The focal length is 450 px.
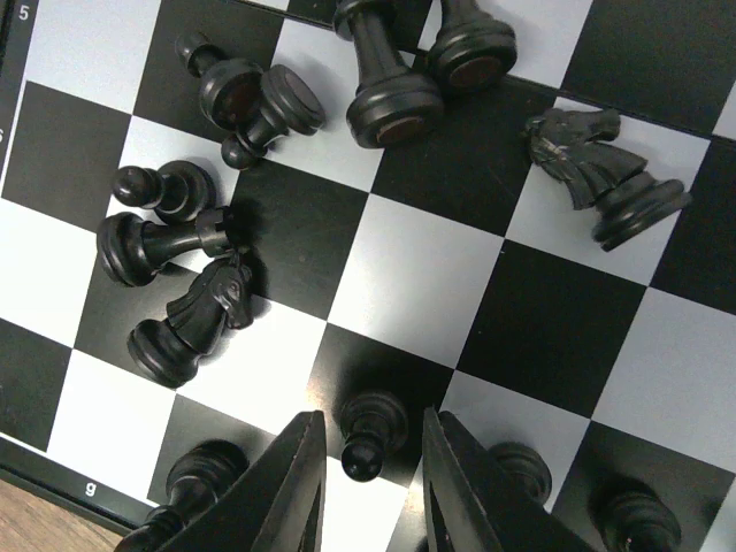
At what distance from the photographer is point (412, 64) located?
0.098 meters

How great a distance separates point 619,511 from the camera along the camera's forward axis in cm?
9.4

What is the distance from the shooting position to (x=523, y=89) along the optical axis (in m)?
0.095

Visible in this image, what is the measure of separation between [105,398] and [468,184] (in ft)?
0.353

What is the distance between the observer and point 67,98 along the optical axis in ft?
0.369

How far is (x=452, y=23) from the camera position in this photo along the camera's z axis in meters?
0.084

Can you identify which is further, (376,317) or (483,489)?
(376,317)

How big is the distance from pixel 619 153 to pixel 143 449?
131mm

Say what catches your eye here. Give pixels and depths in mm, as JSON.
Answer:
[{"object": "upright black pawn", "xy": [365, 461], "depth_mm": 85}]

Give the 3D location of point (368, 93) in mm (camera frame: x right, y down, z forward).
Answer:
(1, -34, 83)

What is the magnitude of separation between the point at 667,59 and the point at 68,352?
0.516ft

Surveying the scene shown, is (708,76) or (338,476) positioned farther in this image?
(338,476)

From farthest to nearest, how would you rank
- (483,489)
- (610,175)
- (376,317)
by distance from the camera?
(376,317) > (610,175) > (483,489)

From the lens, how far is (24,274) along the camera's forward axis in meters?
0.119

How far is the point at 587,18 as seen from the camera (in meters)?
0.091

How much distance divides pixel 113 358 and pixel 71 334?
1.4 centimetres

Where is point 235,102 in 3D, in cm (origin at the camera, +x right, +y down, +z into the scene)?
(-2.7, -3.6, 9.4)

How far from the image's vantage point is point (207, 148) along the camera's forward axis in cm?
10.7
